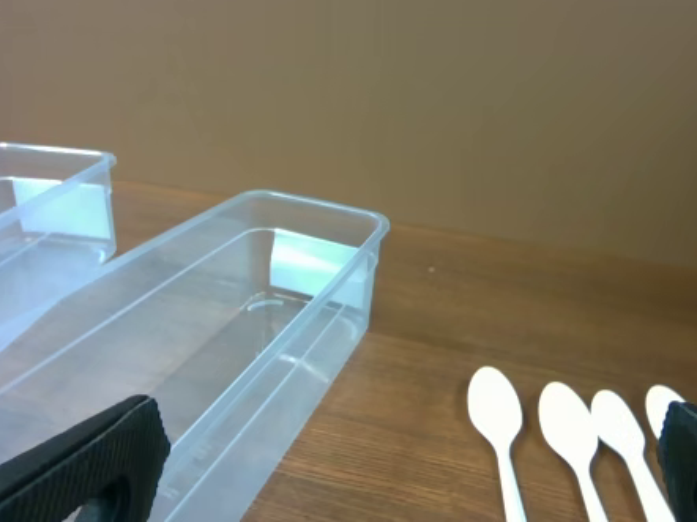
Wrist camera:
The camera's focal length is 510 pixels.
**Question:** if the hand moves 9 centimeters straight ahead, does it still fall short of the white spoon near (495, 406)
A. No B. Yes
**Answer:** B

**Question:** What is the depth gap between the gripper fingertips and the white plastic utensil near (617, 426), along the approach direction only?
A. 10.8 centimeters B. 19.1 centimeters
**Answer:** B

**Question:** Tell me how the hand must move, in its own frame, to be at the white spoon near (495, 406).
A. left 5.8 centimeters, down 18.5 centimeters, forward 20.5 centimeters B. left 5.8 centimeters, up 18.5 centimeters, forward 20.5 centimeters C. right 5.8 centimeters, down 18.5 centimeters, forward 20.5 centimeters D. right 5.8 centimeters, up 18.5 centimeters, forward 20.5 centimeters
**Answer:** C

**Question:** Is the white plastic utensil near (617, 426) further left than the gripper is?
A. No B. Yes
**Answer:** A

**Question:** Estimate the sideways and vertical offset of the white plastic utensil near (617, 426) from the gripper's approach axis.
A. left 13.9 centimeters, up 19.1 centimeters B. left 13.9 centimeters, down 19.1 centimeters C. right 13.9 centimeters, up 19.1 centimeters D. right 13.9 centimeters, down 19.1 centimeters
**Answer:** D

